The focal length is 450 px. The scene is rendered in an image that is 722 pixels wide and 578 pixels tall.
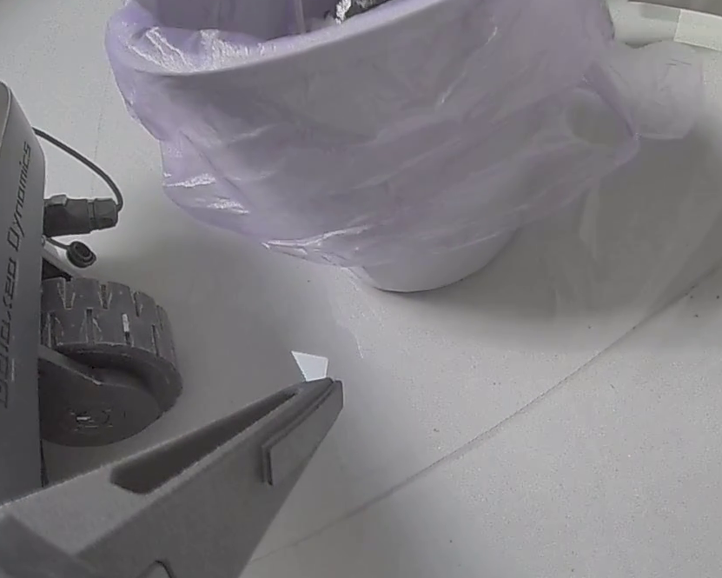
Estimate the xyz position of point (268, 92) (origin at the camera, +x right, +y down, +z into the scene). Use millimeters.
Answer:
(-33, -61, 145)

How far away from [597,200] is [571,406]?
0.545 ft

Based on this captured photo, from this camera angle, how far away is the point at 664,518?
23.0 cm

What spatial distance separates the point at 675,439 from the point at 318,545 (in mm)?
240

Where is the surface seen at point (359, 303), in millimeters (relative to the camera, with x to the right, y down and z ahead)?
(-2, 11, 364)

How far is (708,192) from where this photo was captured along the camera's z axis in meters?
0.286

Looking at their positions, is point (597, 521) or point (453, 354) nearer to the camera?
point (597, 521)

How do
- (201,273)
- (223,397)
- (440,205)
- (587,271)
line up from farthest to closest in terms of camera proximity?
(201,273), (223,397), (587,271), (440,205)

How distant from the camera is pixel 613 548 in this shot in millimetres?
236

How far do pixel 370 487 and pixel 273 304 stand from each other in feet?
0.524

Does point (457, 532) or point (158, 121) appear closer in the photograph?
point (158, 121)

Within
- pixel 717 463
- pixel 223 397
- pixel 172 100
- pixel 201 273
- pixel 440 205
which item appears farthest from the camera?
pixel 201 273

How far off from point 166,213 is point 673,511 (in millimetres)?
502

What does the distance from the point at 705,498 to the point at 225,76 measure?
12.99 inches

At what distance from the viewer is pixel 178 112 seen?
167mm

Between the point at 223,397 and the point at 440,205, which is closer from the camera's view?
the point at 440,205

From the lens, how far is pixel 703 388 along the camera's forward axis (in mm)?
244

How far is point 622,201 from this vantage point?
1.031ft

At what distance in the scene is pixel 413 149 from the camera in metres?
0.165

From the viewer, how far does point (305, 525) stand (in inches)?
12.32

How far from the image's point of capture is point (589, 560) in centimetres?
24.0

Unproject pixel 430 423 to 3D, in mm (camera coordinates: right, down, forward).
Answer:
(42, 91, 309)

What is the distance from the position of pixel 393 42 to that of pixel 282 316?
0.280 meters
